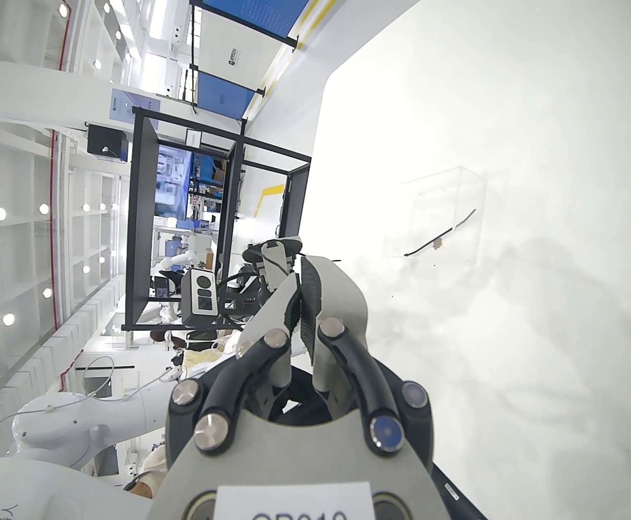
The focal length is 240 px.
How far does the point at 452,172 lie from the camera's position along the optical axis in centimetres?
28.2

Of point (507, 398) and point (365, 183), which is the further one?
point (365, 183)

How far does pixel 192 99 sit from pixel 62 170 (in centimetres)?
228.3

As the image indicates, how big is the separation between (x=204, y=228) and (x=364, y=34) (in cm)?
360.5

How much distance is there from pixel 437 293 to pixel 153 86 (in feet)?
18.282

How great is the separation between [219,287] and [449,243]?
0.289 meters

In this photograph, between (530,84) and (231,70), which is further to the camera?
(231,70)

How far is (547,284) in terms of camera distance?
0.626 ft

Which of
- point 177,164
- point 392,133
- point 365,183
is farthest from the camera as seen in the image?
point 177,164

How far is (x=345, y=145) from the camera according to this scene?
500mm

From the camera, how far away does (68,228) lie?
10.860 feet

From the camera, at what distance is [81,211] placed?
3.764 metres

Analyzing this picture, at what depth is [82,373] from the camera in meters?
3.509

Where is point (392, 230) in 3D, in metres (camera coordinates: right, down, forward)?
(0.125, -0.031, 0.360)

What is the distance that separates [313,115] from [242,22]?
1.638 meters

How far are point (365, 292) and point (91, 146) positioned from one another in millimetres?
4678

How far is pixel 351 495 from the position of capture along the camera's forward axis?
0.142 feet

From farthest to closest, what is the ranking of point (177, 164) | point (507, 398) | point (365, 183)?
1. point (177, 164)
2. point (365, 183)
3. point (507, 398)

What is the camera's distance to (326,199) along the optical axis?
547 mm

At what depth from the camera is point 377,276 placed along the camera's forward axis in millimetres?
378

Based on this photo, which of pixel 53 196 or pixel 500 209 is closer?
pixel 500 209

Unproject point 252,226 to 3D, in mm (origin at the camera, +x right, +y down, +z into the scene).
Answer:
(-891, -369, 3637)

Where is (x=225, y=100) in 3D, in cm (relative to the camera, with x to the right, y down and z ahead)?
(-143.0, -254.9, 392.1)
